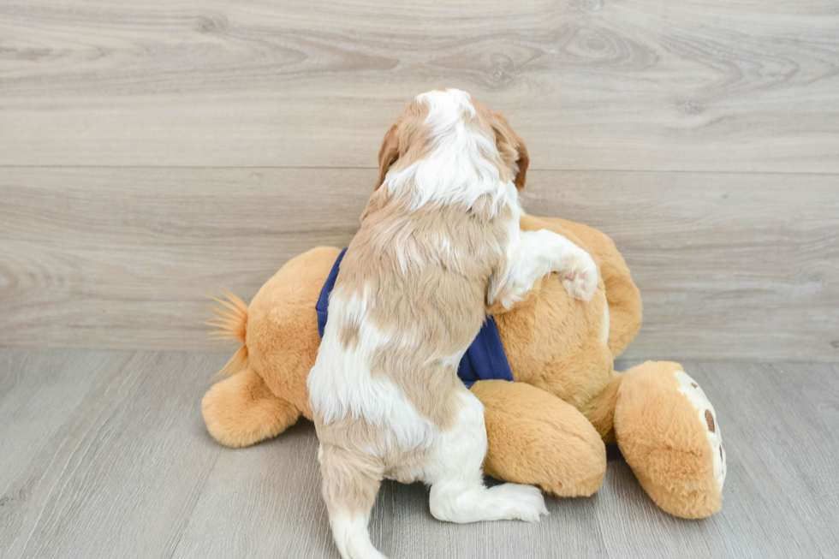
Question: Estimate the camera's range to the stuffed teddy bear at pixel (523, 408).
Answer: 23.3in.

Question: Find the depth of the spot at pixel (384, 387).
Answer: 21.2in.

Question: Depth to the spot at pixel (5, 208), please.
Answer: 30.0in.

